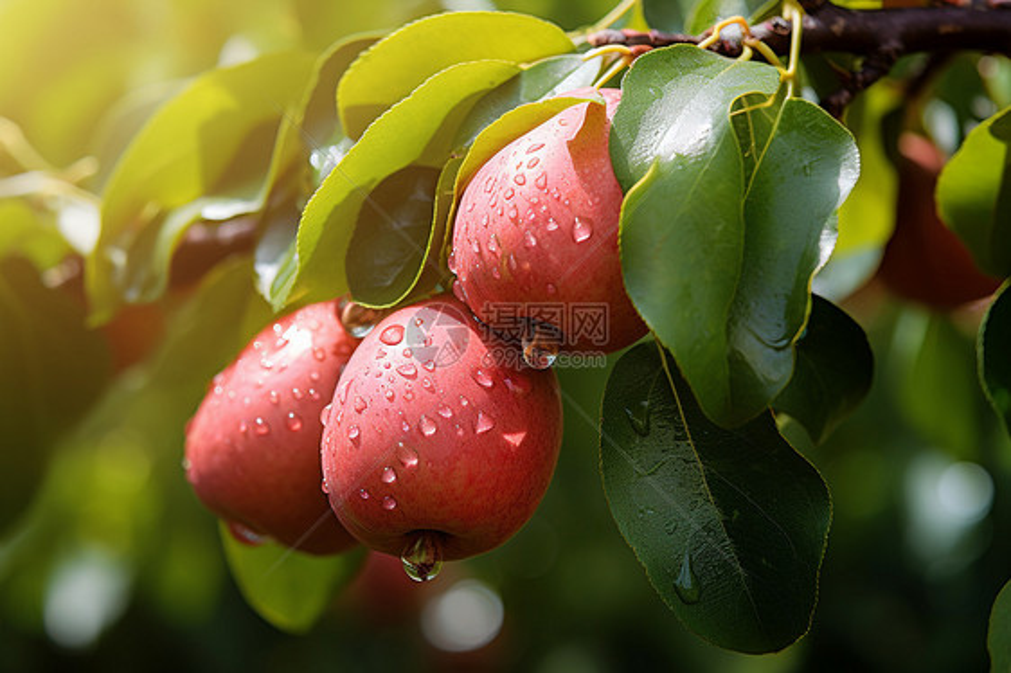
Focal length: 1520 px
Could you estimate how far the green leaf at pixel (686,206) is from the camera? About 0.375 m.
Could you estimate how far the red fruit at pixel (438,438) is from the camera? About 0.403 m.
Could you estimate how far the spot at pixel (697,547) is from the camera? About 0.413 m.
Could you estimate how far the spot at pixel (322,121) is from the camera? About 0.509 m.
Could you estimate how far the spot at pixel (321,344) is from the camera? About 0.467 m.
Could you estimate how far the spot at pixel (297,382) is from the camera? About 0.460 m.
